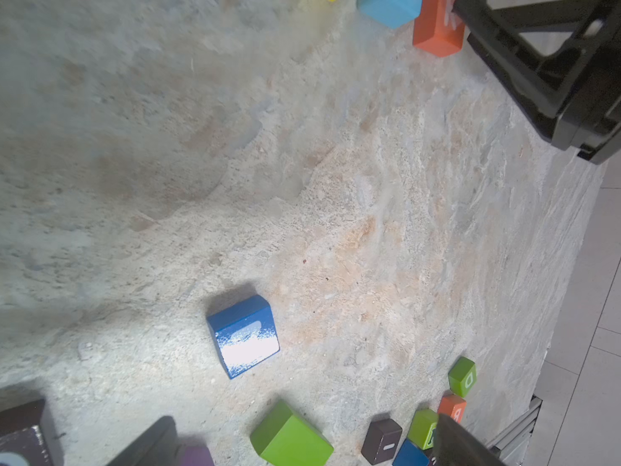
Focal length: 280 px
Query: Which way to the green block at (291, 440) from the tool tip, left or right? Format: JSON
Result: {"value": "left"}
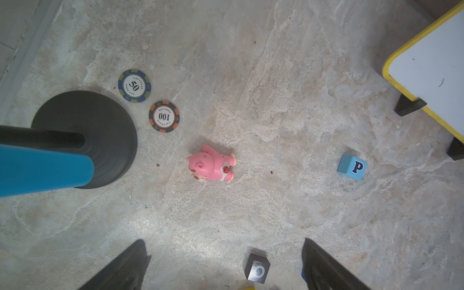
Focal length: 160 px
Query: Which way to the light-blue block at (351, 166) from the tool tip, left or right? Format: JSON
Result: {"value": "right"}
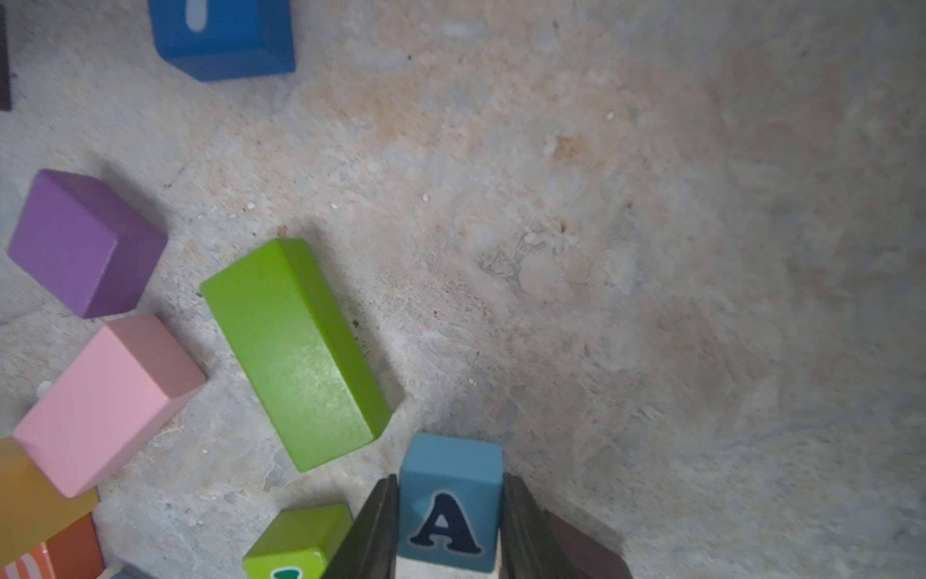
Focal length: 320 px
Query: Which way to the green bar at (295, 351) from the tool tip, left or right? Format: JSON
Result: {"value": "left"}
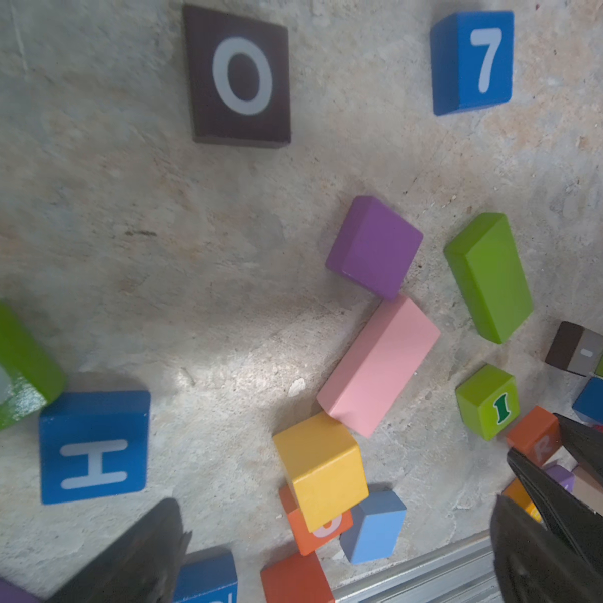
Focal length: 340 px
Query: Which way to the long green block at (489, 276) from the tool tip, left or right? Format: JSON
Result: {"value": "right"}
